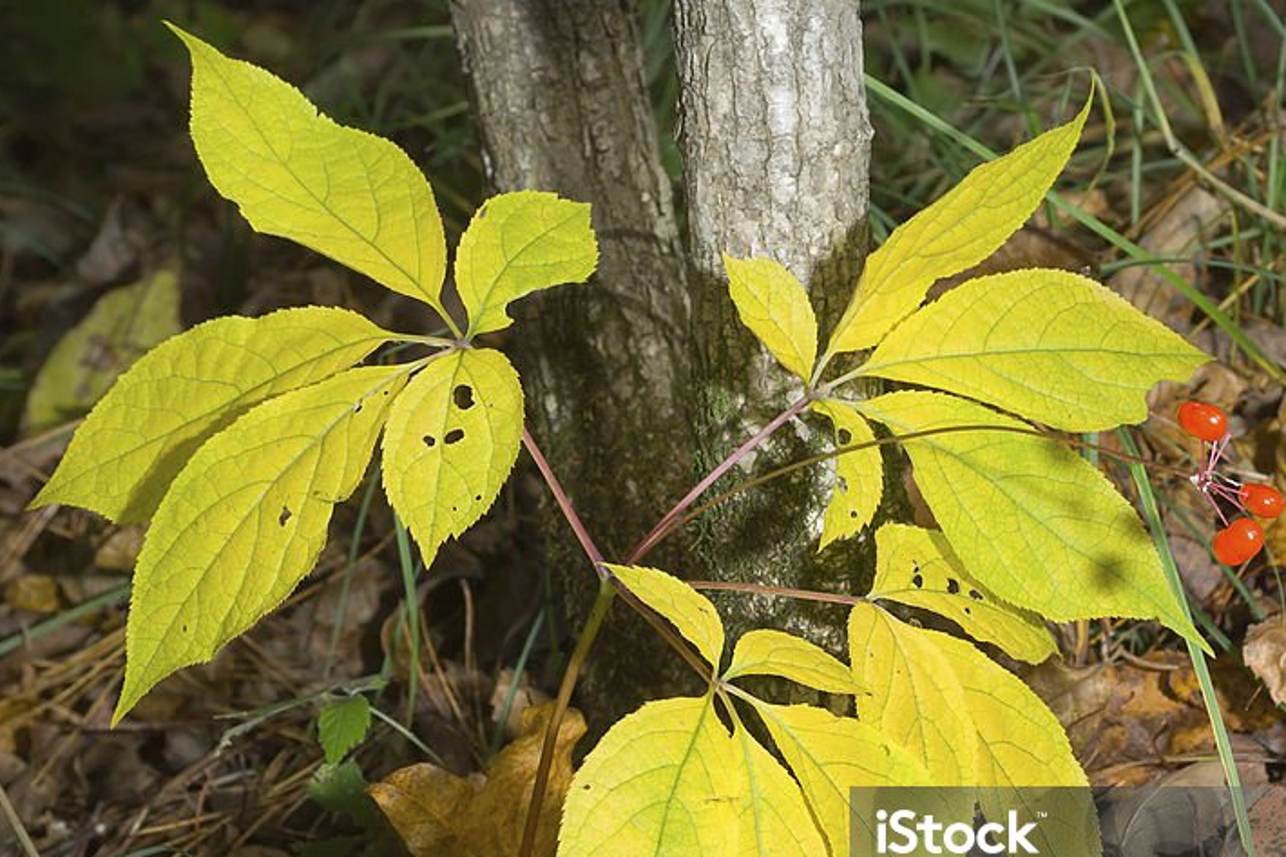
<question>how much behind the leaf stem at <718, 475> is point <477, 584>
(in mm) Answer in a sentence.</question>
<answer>The camera's distance to point <477, 584> is greater than its distance to the leaf stem at <718, 475> by 317 millimeters.</answer>
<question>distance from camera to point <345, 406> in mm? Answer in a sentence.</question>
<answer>Measured from the camera, point <345, 406> is 606 millimeters away.</answer>
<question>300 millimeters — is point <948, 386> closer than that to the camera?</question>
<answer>no</answer>
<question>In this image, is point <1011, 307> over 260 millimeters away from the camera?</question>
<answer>yes</answer>
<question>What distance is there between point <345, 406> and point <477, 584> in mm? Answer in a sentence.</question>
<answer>The distance from point <345, 406> to point <477, 584> is 368 millimeters.</answer>
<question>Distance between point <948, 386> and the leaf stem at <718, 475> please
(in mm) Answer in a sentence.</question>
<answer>Going straight from point <948, 386> to the leaf stem at <718, 475> covers 83 millimeters.</answer>
